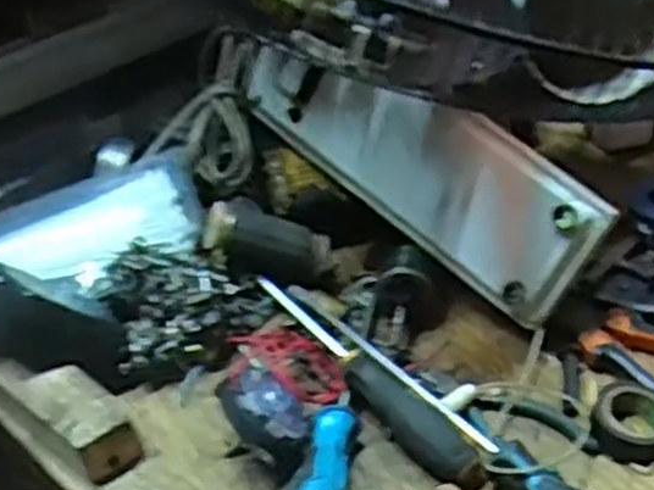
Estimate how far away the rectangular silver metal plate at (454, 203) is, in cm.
66.8
